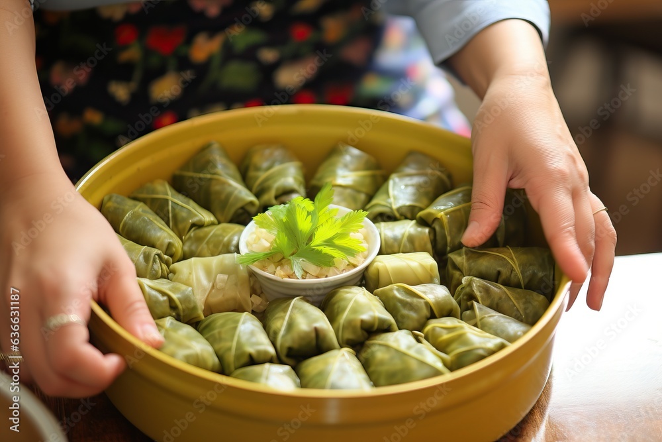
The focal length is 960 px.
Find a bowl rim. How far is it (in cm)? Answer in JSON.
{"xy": [310, 392], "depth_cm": 48.1}
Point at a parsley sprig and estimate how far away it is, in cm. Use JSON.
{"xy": [308, 232], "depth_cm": 60.5}
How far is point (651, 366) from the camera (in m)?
0.582
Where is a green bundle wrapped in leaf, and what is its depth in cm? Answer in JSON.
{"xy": [504, 268], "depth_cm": 61.1}
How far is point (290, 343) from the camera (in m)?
0.554
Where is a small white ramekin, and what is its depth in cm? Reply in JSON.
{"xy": [313, 284], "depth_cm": 59.8}
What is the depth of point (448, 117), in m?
0.767
